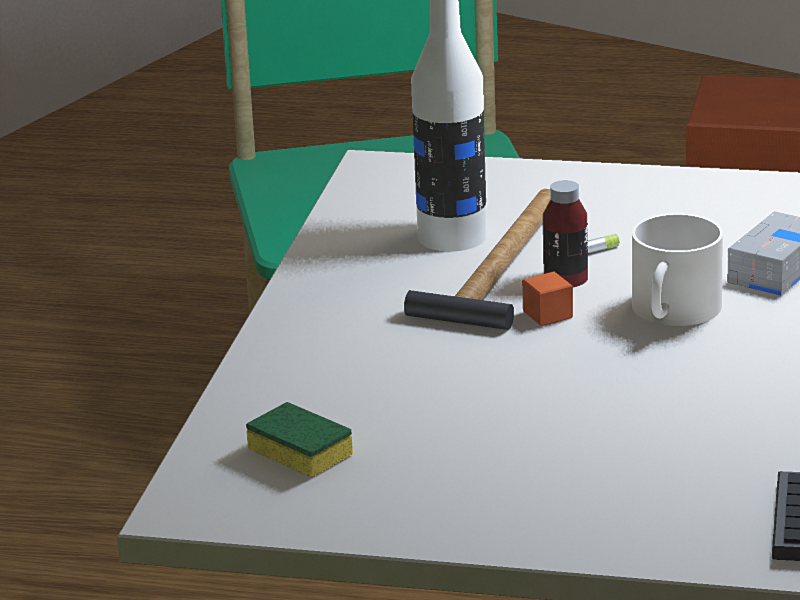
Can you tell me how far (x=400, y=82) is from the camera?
547.7 cm

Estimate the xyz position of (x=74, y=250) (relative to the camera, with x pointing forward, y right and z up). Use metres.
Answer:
(4.793, -0.605, 0.092)

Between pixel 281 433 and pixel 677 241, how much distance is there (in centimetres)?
51.6

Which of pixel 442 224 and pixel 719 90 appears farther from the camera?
pixel 719 90

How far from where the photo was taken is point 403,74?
5518 millimetres

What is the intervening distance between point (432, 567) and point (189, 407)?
203.8 centimetres

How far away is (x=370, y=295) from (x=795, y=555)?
2.149 feet

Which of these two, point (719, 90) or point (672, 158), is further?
point (672, 158)

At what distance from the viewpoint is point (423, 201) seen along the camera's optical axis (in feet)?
9.090

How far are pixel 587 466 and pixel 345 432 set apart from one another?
22.5 cm

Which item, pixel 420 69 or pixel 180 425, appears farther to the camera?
pixel 180 425

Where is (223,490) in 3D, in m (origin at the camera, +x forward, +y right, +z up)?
(2.350, -0.161, -0.174)

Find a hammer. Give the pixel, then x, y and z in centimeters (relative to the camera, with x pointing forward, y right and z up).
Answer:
(483, 279), at (266.5, 8.6, 2.1)

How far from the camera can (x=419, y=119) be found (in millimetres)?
2729

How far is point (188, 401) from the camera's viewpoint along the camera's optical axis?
4251 mm

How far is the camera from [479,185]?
108.81 inches

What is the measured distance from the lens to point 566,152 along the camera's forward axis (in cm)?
510.8

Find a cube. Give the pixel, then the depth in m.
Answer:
[547, 298], 2.604 m

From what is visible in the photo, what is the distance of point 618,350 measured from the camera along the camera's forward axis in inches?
100.87
